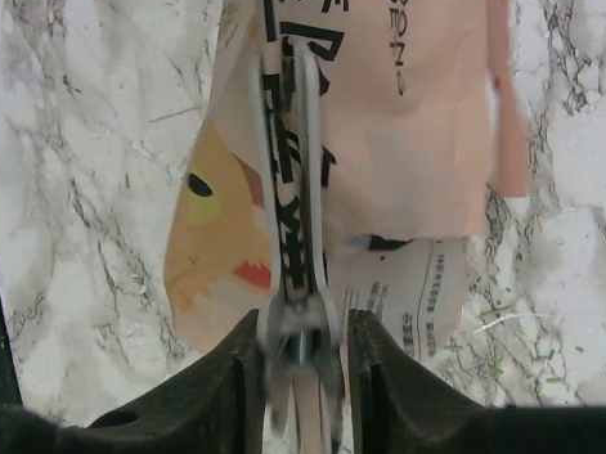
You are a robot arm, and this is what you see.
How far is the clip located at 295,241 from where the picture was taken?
About 13.1 cm.
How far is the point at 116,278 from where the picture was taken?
About 31.1 cm.
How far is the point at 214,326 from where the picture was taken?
About 19.3 cm.
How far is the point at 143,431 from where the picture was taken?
About 6.5 cm.
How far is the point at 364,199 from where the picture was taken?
About 15.4 cm.
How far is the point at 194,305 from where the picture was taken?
About 19.6 cm.
